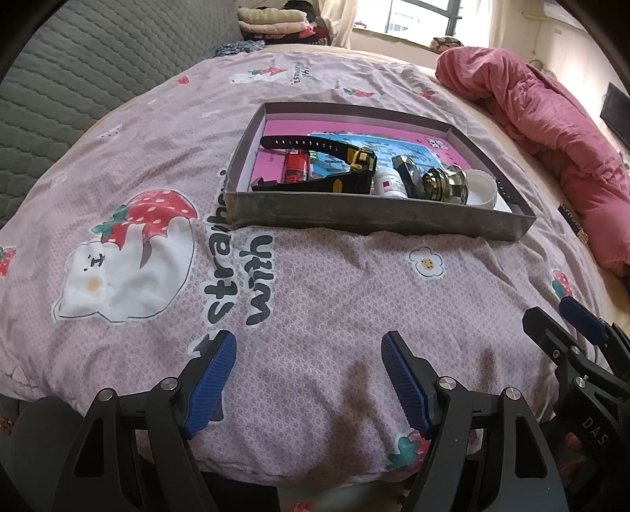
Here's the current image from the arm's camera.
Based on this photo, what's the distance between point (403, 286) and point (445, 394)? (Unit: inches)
~4.2 in
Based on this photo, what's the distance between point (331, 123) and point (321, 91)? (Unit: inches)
~6.9 in
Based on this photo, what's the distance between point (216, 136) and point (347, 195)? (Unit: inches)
~8.4 in
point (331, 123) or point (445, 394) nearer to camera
point (445, 394)
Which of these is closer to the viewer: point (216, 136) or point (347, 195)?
point (347, 195)
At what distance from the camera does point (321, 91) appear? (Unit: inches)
~15.3 in
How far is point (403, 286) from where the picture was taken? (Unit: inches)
~6.5 in
